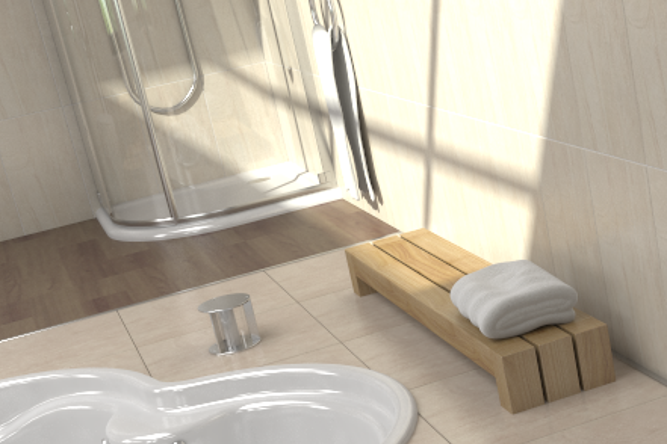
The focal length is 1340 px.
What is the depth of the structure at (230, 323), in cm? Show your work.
Endpoints: (222, 295), (239, 351)
Physical size ≈ 16.5 cm
Size in the image = sqrt((239 - 222)^2 + (351 - 295)^2) = 59 px
Depth = focal length * physical size / size in the image = 1340 * 16.5 / 59 = 374.7 cm
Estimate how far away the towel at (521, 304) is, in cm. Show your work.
Endpoints: (460, 313), (566, 283)
Physical size ≈ 26.0 cm
Size in the image = sqrt((566 - 460)^2 + (313 - 283)^2) = 110 px
Depth = focal length * physical size / size in the image = 1340 * 26.0 / 110 = 316.7 cm
